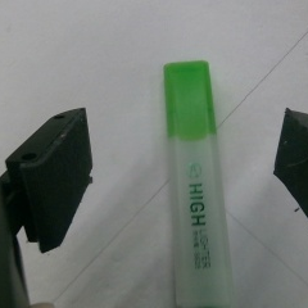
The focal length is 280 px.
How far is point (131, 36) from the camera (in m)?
0.160
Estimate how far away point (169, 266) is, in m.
0.132
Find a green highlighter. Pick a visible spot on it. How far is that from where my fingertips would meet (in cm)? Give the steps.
Where the fingertips would meet: pixel (178, 142), depth: about 10.8 cm
Green highlighter: pixel (197, 193), depth: about 12.5 cm
Forward = object depth - fingertip depth = 12.5 - 10.8 = 1.7 cm
Right of the fingertips: about 0.9 cm
Down from the fingertips: about 2.2 cm
Distance = sqrt(forward^2 + right^2 + down^2) = sqrt(1.7^2 + 0.9^2 + 2.2^2) = 2.9 cm
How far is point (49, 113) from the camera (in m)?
0.152
